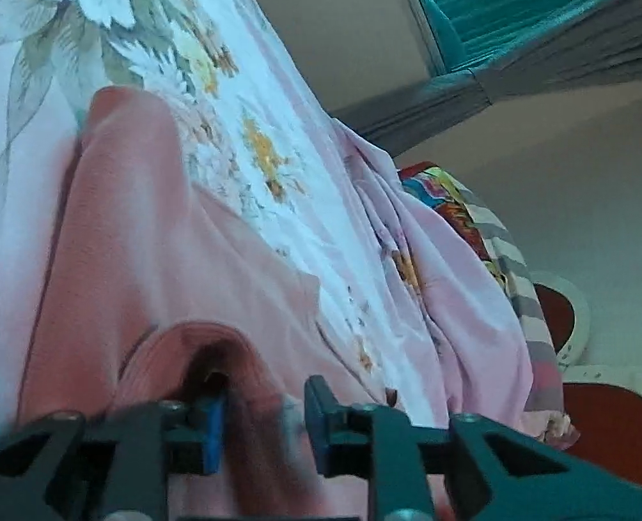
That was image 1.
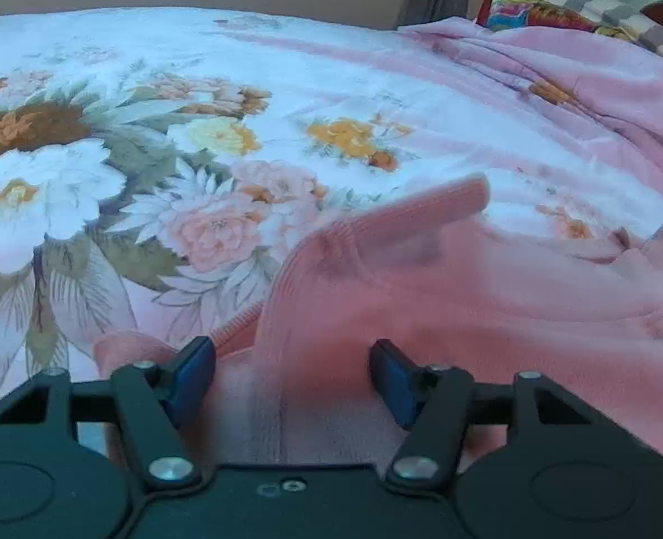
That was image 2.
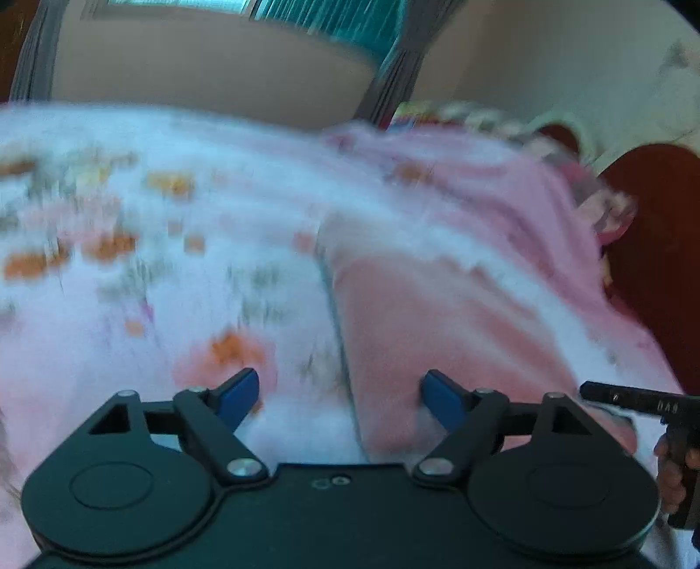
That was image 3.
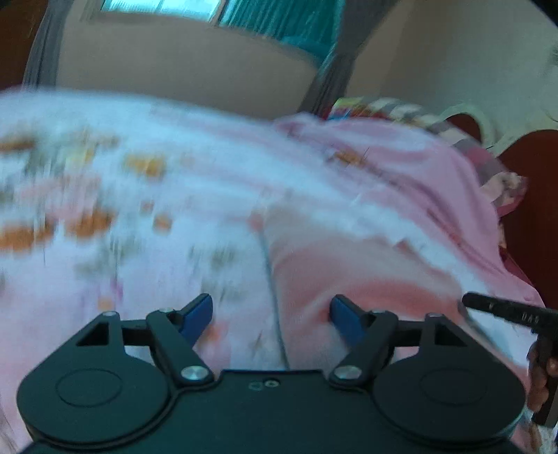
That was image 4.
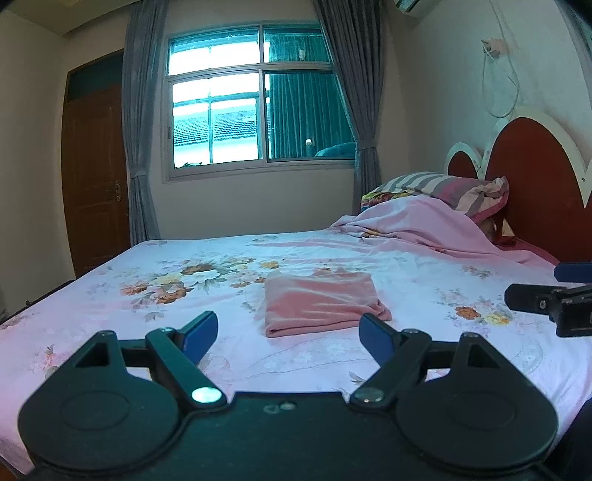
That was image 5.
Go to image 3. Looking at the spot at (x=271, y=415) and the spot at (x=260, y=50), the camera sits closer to the spot at (x=271, y=415).
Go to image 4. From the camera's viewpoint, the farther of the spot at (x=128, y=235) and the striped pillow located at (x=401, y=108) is the striped pillow located at (x=401, y=108).
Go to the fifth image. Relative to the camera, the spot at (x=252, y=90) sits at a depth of 205.4 cm.
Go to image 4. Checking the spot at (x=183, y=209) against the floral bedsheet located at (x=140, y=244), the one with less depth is the floral bedsheet located at (x=140, y=244).
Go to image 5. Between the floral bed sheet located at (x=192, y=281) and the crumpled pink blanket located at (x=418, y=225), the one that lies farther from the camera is the crumpled pink blanket.
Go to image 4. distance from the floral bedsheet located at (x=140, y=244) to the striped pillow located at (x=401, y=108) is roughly 89.8 cm
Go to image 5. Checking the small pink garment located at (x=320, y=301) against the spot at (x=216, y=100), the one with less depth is the small pink garment located at (x=320, y=301).
